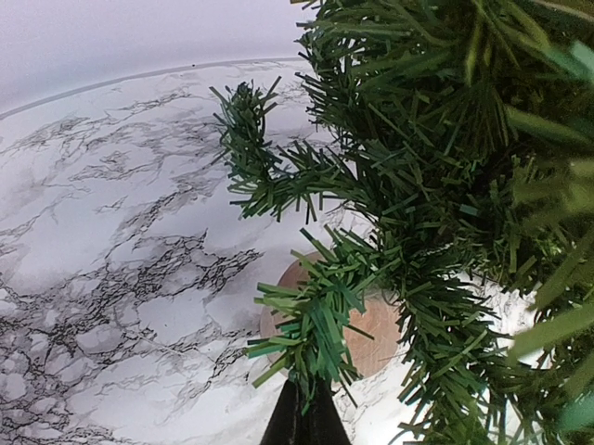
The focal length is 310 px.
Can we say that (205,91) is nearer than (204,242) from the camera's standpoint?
No

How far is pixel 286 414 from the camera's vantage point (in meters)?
0.07

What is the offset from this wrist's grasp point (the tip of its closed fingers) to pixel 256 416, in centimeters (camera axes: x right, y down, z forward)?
(-3.7, 9.3, 11.9)

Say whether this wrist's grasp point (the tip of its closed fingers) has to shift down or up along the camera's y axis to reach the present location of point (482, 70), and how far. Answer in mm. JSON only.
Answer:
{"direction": "up", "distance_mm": 92}

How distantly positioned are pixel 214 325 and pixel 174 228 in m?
0.10

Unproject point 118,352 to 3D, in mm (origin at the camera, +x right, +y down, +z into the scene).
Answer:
(-144, 97, 202)

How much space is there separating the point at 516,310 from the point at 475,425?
388mm

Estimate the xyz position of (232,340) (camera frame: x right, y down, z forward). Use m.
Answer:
(-0.057, 0.091, 0.240)

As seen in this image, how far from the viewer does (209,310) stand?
0.25 m

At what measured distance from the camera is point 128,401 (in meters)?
0.19

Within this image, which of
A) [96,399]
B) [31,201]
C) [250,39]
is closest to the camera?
[96,399]

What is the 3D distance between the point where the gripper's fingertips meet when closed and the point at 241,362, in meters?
0.16

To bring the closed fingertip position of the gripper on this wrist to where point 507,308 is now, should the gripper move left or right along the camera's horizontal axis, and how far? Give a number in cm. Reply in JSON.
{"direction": "right", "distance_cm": 27.9}

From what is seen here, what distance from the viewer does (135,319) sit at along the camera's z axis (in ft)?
0.73

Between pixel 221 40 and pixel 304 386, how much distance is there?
52.2 cm

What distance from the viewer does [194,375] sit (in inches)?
8.44

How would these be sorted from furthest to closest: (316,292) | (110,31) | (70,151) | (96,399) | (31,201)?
1. (110,31)
2. (70,151)
3. (31,201)
4. (96,399)
5. (316,292)

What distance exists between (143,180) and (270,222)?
0.460 feet

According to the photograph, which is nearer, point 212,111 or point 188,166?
point 188,166

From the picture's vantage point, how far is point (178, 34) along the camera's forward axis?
1.275ft

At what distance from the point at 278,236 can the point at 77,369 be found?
0.22 meters

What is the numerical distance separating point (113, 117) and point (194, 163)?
133 millimetres

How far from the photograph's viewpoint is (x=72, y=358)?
185 mm

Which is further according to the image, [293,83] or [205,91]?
[293,83]

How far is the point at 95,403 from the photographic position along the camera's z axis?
0.573 ft

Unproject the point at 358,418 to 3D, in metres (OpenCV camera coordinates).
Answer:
(0.048, 0.163, 0.233)

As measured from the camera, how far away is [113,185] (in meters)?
0.28
